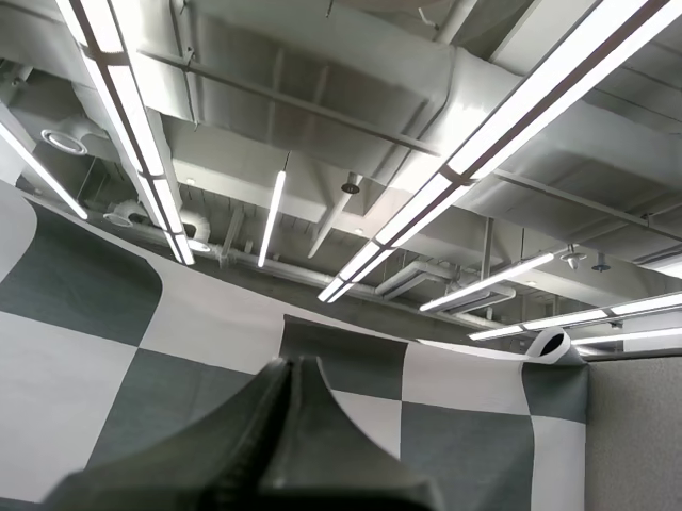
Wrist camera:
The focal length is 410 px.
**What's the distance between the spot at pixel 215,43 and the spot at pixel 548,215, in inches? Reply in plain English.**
The direct distance between the spot at pixel 215,43 and the spot at pixel 548,215 works out to 93.4 in.

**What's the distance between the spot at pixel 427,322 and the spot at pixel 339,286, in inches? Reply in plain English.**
The direct distance between the spot at pixel 427,322 and the spot at pixel 339,286 works out to 61.8 in.

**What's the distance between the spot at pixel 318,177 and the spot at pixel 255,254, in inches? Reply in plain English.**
The direct distance between the spot at pixel 318,177 and the spot at pixel 255,254 works out to 66.8 in.

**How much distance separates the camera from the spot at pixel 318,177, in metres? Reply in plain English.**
The distance between the lens and the spot at pixel 318,177 is 3.481 m.

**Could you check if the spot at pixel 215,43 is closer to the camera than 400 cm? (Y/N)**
Y

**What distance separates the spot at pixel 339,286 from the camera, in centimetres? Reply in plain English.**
From the lens, the spot at pixel 339,286 is about 422.9 cm away.

